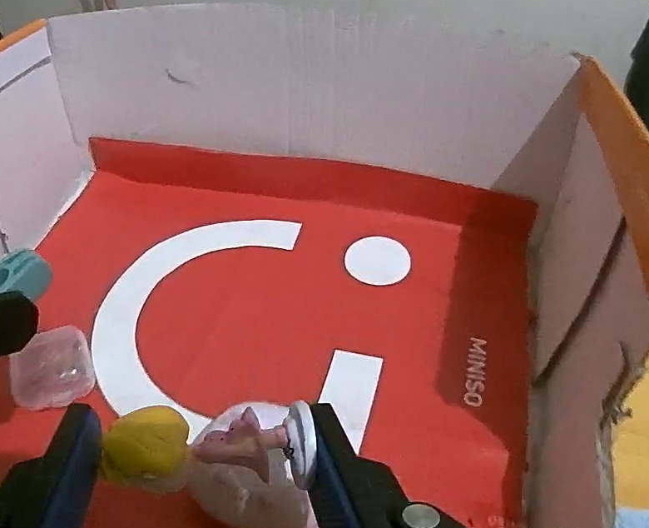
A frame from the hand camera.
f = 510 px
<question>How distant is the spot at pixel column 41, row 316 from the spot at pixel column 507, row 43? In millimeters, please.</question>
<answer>252 millimeters</answer>
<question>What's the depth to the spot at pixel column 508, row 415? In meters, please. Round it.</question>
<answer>0.19 meters</answer>
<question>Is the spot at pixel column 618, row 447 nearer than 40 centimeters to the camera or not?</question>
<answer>yes</answer>
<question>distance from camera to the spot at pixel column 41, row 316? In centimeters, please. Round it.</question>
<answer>22 centimeters</answer>
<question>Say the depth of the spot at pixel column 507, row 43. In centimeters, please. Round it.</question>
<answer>21 centimeters</answer>
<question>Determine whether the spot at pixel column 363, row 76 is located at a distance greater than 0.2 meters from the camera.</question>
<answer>yes</answer>
